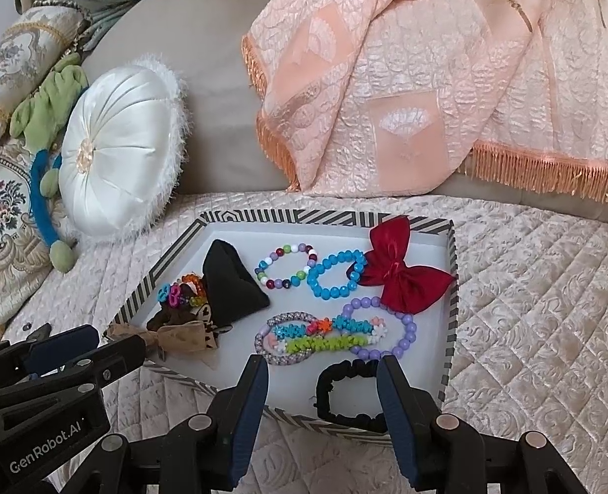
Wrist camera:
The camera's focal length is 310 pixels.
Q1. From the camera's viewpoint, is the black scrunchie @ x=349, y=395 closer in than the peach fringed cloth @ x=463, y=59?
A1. Yes

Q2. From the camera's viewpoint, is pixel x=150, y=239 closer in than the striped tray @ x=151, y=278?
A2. No

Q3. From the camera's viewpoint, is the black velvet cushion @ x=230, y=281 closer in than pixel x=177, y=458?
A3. No

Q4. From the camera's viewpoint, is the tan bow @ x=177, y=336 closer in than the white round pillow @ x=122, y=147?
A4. Yes

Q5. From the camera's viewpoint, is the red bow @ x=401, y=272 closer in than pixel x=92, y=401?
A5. No

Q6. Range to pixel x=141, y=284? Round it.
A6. 32 cm

